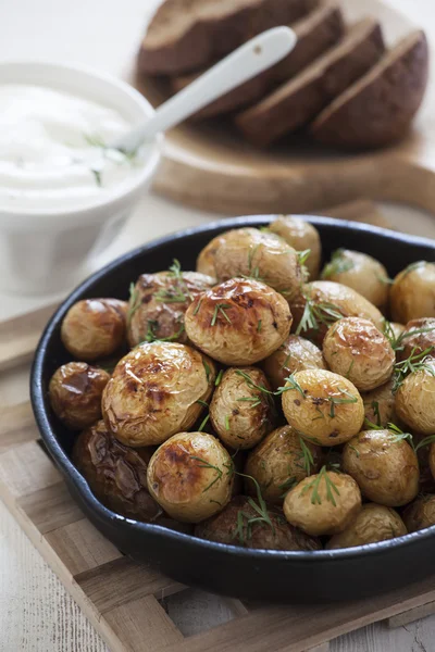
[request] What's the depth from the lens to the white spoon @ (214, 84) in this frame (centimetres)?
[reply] 64.4 cm
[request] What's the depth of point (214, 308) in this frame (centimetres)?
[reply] 48.9 cm
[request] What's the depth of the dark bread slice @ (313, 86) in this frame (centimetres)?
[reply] 70.8 cm
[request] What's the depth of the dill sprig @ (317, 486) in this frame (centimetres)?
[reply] 46.1 cm
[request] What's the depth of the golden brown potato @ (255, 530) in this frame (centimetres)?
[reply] 47.3 cm
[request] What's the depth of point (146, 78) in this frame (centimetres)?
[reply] 77.1 cm
